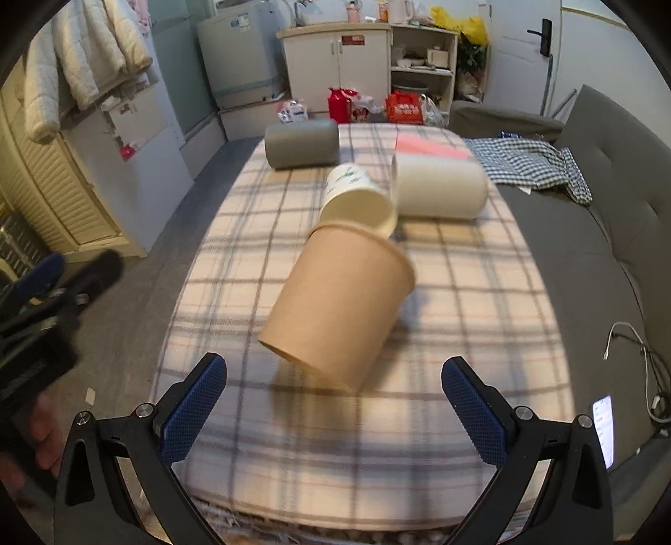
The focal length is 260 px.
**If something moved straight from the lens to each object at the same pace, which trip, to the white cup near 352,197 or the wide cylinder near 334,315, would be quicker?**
the wide cylinder

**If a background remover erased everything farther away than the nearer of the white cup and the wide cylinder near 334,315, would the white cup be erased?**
yes

